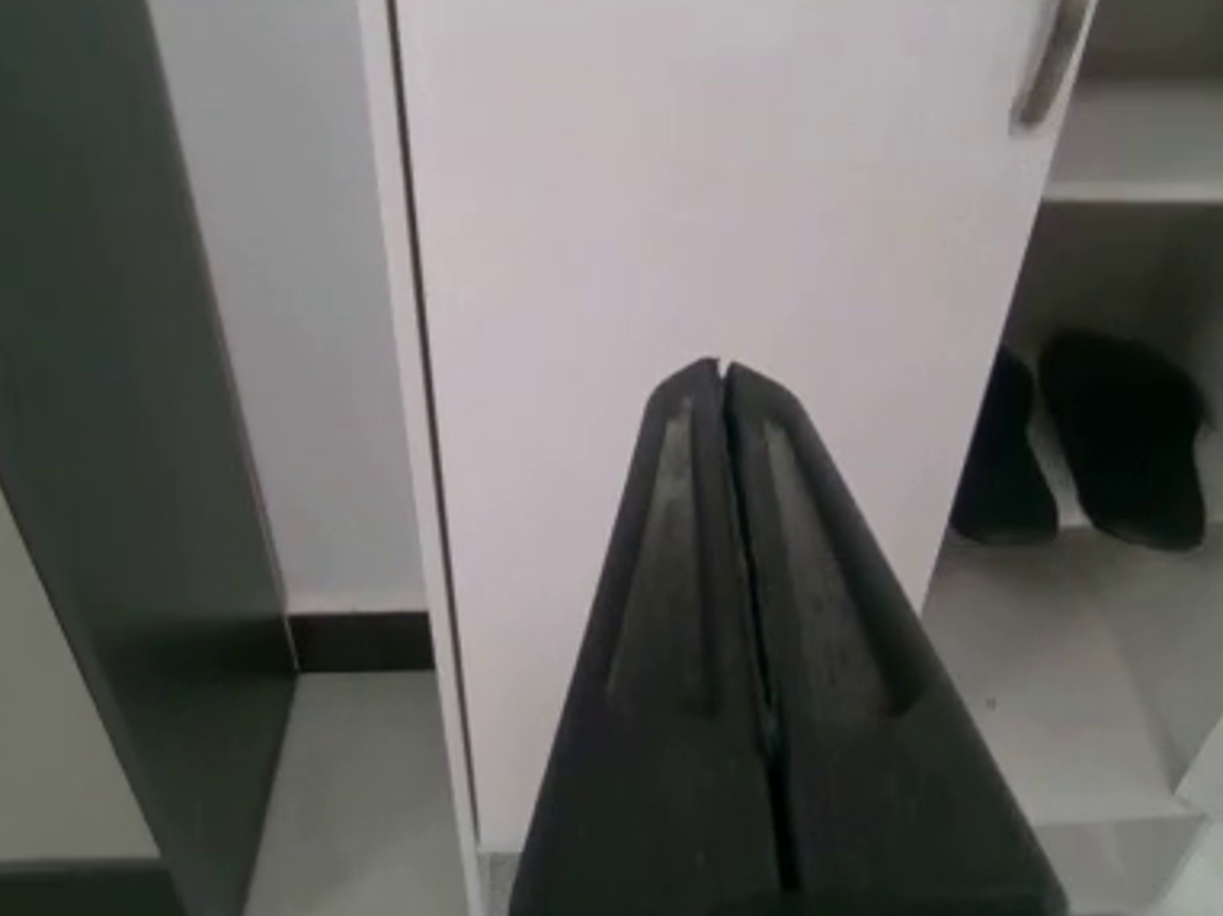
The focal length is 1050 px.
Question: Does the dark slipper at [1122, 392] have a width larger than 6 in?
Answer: No.

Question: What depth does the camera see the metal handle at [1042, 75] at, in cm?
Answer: 41.6

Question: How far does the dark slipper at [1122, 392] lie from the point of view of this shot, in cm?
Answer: 71.1

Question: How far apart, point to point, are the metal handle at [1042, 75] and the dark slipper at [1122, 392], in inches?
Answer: 14.1

